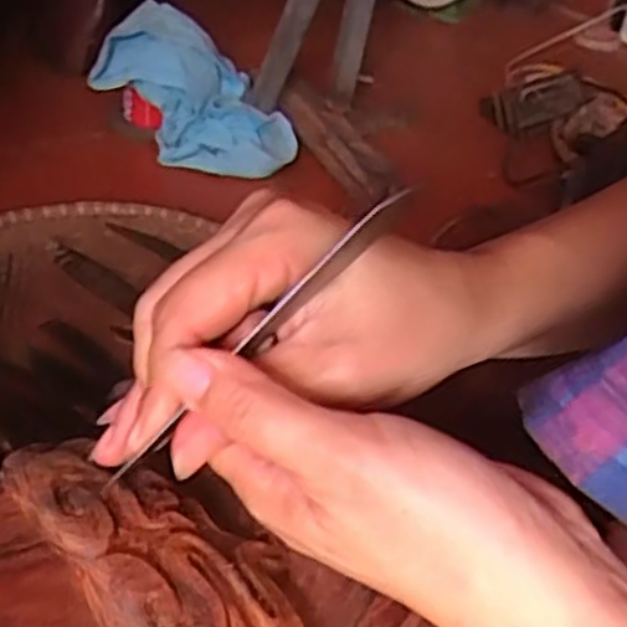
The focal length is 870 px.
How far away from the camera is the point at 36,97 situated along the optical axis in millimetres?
1049

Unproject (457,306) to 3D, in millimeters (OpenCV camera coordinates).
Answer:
(44, -2, 279)

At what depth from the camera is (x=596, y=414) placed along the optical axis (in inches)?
9.06

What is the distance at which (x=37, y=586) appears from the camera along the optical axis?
0.803ft

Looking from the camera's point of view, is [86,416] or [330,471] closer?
[330,471]

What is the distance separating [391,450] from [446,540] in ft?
0.08

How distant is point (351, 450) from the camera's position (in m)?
0.22

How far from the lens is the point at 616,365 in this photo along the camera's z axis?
229 millimetres

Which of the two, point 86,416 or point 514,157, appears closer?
point 86,416

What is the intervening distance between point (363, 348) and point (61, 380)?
18.15 inches

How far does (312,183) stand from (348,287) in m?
0.71

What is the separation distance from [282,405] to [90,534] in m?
0.08

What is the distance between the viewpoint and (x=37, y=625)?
0.777 ft

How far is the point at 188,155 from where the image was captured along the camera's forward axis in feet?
3.13

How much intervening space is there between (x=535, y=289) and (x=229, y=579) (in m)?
0.14

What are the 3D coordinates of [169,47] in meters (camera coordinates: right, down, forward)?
(-0.155, -0.284, 0.919)

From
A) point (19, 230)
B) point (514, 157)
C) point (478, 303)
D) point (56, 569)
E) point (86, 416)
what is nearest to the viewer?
point (56, 569)

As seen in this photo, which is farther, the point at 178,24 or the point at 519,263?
the point at 178,24

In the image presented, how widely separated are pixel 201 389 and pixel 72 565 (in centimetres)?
6.9

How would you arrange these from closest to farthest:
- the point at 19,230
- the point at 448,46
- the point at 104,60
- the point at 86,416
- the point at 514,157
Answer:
the point at 86,416 < the point at 19,230 < the point at 104,60 < the point at 514,157 < the point at 448,46

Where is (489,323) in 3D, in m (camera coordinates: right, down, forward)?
(0.055, 0.003, 0.288)

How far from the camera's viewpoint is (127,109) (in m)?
1.00

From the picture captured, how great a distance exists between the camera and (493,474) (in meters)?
0.23
